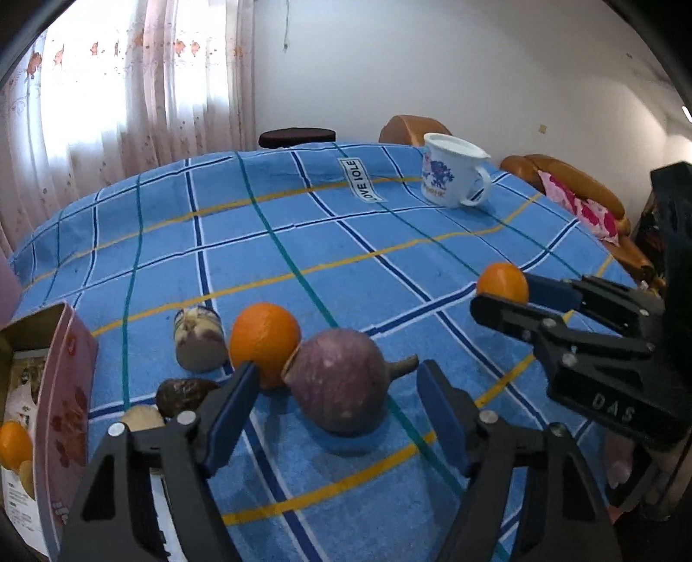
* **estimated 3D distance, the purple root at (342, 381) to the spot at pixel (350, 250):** 6.4 inches
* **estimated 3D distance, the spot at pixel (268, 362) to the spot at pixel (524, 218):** 15.3 inches
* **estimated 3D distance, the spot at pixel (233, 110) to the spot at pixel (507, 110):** 96.7 inches
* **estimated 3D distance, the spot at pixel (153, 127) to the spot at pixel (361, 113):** 68.3 inches
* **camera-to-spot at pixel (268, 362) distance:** 4.8 inches
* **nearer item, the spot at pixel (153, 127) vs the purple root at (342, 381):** The purple root at (342, 381)
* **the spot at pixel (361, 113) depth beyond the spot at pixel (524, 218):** 64.1 inches
